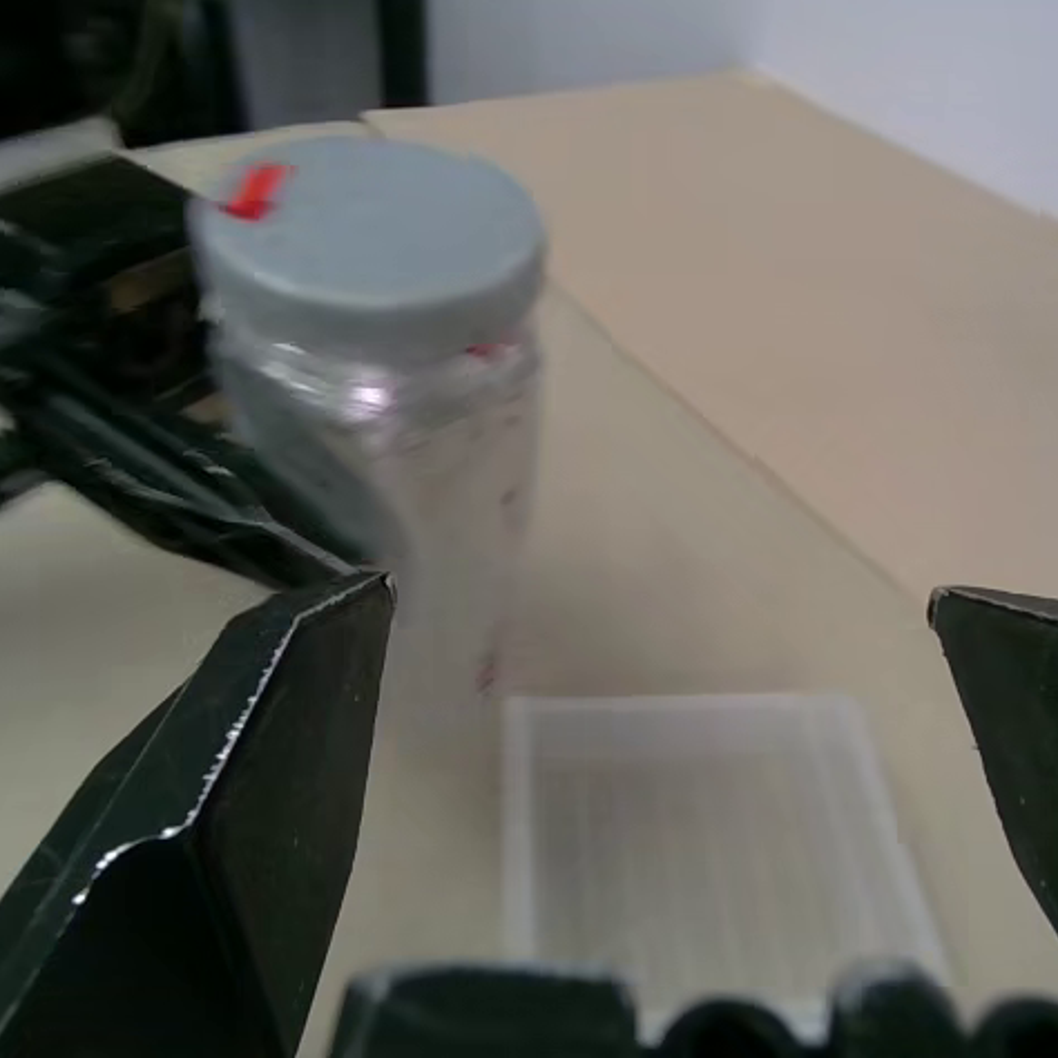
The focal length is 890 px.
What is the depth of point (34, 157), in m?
0.163
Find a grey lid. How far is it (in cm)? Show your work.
Position in the image: (396, 253)
Endpoints: (191, 229), (541, 266)
Apparent size = √((541 - 191)² + (266 - 229)²) = 352 px
Real size ≈ 5.4 cm
Distance = focal length · real size / apparent size = 890 · 5.4 / 352 = 13.7 cm
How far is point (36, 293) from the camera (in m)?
0.153
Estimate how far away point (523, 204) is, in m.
0.152
